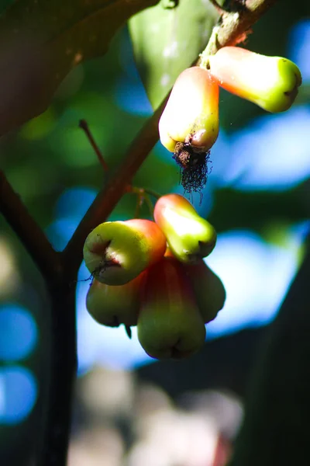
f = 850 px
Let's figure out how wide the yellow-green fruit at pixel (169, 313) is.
Best guess: 0.032 m.
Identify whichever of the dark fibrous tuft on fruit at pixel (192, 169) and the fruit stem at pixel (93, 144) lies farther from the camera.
Probably the fruit stem.
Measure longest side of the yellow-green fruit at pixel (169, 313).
It's about 0.052 m long.
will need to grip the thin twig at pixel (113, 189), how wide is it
About 0.010 m across.
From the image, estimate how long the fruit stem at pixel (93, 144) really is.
close to 0.035 m
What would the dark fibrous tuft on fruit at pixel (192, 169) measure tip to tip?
Looks like 0.022 m.
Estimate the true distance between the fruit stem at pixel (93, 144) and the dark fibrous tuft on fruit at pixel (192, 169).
I get 0.101 m.
